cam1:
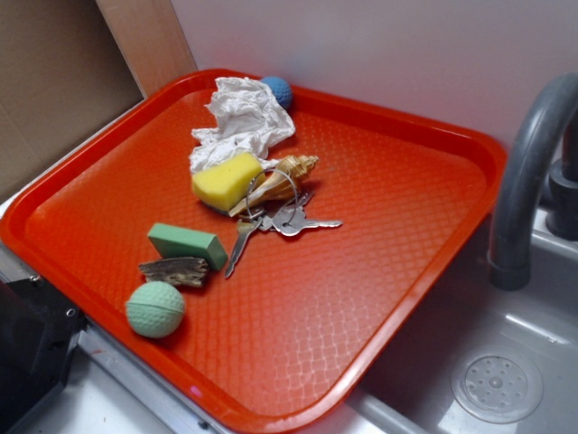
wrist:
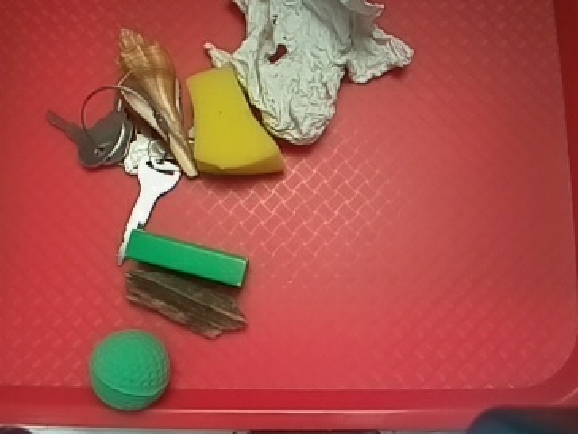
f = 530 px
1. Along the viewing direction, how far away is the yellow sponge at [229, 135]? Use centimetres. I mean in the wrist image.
30.9 centimetres
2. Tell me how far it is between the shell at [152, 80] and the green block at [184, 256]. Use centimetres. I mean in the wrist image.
10.6 centimetres
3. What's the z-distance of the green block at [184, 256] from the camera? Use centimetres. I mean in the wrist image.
28.9 centimetres
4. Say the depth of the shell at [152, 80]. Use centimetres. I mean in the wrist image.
30.9 centimetres
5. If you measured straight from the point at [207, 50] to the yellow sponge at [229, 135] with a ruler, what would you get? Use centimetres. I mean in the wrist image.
6.0 centimetres
